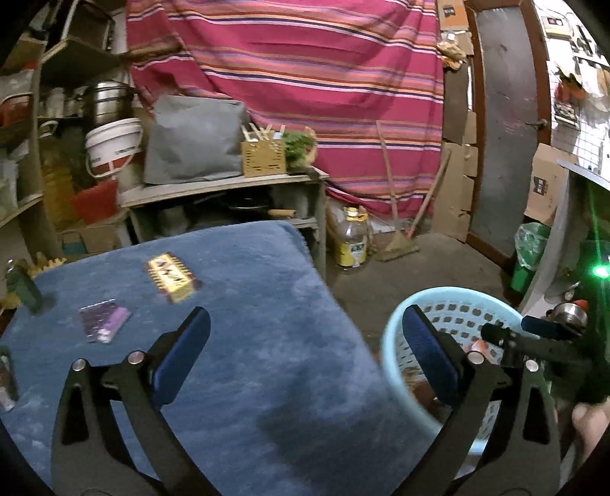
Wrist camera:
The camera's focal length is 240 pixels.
- Depth reading at the spot at [315, 47]?
- 0.87 m
- Seen from the camera, which is farther off, the spot at [458, 224] or the spot at [423, 97]?
- The spot at [458, 224]
- If you stretched a string from the spot at [173, 283] straight to the spot at [423, 97], how long would it be?
- 1.58 m
